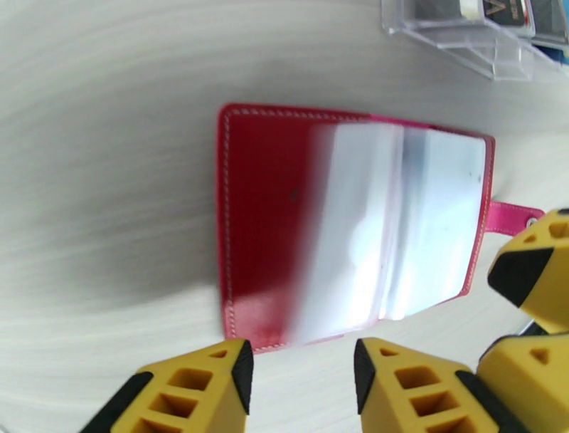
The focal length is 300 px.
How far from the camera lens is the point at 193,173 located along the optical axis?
0.103 meters

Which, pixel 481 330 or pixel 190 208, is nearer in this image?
pixel 190 208

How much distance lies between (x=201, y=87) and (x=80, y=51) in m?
0.053

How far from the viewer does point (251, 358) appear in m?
0.090

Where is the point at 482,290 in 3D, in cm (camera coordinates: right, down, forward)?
(14.8, 6.0, 19.1)

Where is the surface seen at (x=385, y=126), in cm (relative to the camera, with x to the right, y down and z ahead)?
(3.8, -3.6, 11.7)

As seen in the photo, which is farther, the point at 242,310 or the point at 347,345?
the point at 347,345

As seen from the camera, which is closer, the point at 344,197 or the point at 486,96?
the point at 344,197

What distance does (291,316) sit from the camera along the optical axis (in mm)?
124

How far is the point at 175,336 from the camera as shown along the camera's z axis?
4.52 inches

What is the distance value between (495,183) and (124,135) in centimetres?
21.0

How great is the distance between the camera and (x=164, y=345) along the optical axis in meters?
0.114

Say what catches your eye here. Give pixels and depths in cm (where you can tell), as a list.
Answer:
- credit cards (498, 8)
- card holder (264, 228): 11.0 cm

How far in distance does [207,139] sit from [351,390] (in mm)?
168

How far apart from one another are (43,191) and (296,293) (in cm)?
11.2

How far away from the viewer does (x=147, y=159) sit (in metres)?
0.095

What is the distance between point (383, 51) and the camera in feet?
0.380

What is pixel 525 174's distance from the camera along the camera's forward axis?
182mm
